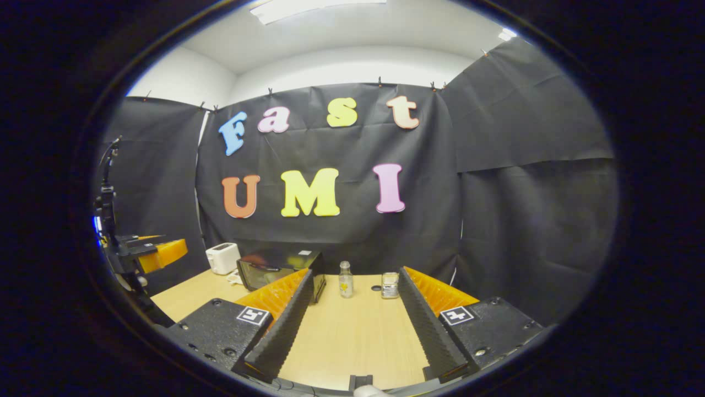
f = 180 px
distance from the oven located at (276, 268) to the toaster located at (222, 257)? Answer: approximately 45.9 cm
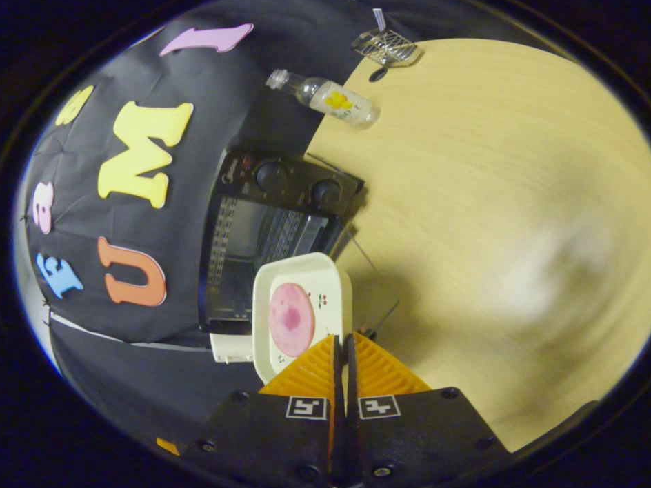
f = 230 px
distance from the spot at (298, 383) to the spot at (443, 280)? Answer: approximately 16.8 cm
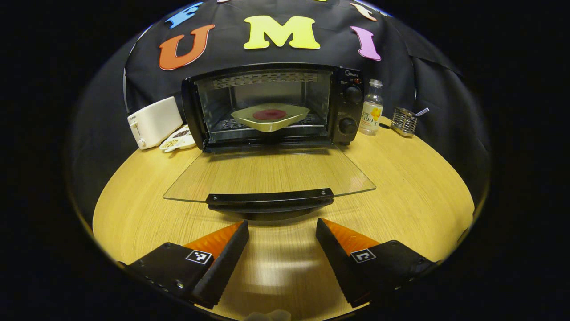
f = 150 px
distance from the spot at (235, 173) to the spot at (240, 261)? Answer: approximately 16.8 cm
